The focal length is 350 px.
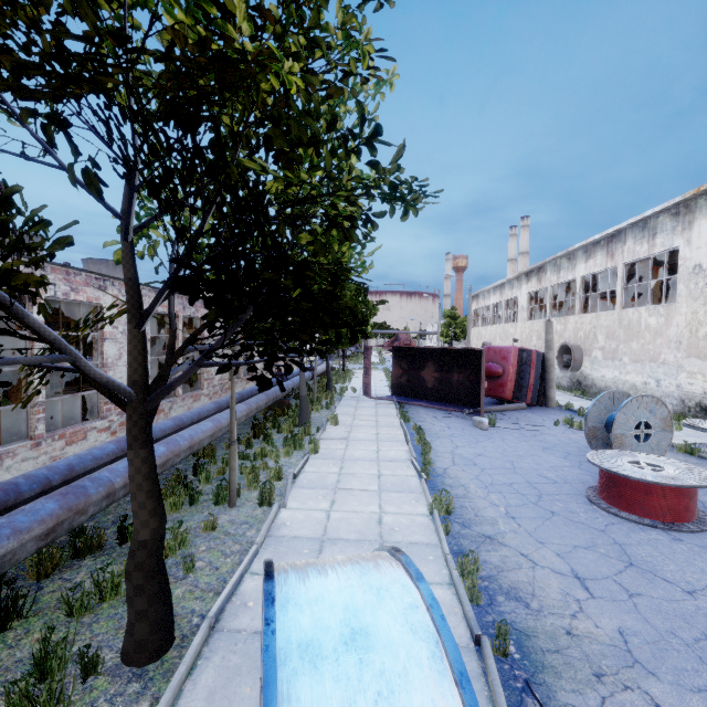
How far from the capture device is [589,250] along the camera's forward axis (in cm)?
2303

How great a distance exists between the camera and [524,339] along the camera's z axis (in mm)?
32719

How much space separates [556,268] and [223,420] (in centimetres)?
2728

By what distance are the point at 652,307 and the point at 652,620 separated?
60.1ft

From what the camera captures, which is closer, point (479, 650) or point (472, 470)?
point (479, 650)

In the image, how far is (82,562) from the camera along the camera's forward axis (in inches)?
210

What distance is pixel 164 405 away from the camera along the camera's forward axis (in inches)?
490

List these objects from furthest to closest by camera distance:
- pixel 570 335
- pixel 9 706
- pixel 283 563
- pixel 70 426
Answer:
1. pixel 570 335
2. pixel 70 426
3. pixel 9 706
4. pixel 283 563

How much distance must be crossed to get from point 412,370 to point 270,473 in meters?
13.1

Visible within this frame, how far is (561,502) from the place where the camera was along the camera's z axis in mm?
7668

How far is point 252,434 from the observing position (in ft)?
39.7

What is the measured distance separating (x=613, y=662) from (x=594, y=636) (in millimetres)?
327

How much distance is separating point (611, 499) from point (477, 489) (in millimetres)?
2639

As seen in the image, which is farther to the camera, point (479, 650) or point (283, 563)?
point (479, 650)

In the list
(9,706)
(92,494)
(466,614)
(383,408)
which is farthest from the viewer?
(383,408)

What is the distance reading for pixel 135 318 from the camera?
3.80 m

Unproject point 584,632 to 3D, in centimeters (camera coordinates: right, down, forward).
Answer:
(276, 333, 421)

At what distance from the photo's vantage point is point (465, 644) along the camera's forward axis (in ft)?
13.2

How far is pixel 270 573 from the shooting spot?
2.03 meters

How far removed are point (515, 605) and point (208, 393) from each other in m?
14.2

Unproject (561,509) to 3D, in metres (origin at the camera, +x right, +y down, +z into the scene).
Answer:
(4.31, 3.23, 7.31)

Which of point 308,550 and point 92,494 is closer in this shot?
point 92,494

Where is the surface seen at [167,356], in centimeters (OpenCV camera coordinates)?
(-237, 4, 450)
